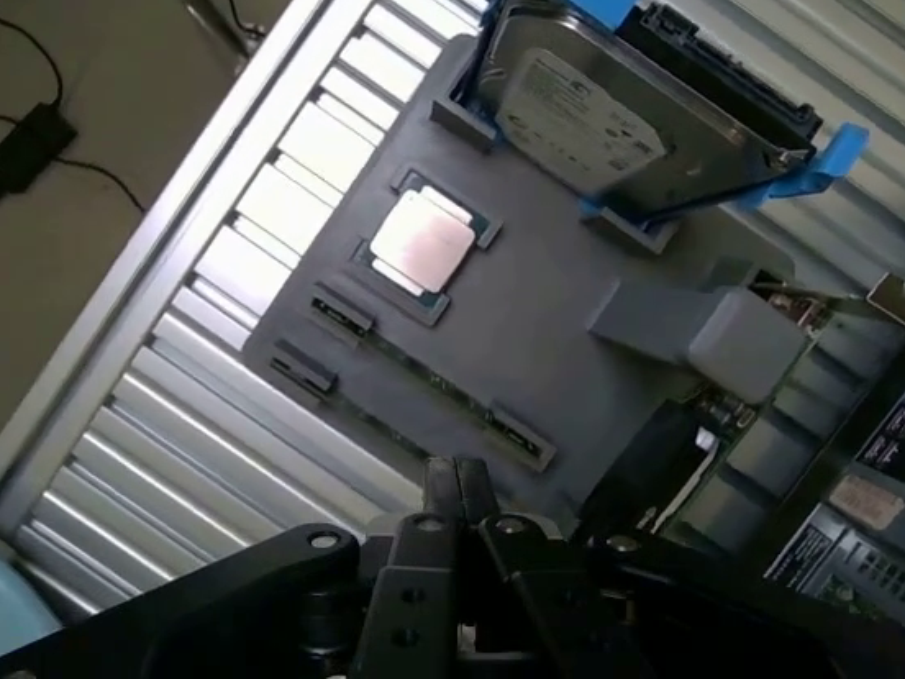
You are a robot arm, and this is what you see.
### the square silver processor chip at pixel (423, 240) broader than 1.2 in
Yes

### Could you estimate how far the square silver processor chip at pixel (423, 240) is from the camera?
12.6 in

